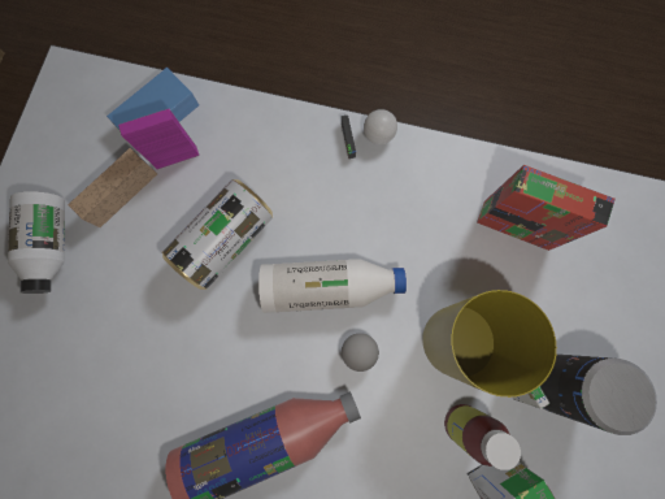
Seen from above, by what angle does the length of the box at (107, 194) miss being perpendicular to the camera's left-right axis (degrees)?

46

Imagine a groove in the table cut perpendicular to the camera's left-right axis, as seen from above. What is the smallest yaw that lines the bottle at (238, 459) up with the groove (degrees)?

70

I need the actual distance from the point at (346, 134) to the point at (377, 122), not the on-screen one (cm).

4

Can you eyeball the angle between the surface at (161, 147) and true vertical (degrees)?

0

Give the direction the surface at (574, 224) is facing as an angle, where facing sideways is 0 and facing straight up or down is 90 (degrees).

0

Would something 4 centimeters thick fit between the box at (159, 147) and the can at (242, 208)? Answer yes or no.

yes

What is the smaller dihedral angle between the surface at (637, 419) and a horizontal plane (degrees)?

1

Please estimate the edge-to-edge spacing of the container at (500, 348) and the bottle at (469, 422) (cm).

3

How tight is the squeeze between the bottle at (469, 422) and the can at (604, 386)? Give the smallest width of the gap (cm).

6

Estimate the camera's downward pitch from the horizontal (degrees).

78

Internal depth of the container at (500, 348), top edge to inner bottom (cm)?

14

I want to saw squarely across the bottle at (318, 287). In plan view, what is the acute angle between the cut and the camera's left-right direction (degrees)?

89

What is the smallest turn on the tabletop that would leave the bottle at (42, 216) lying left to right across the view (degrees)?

84

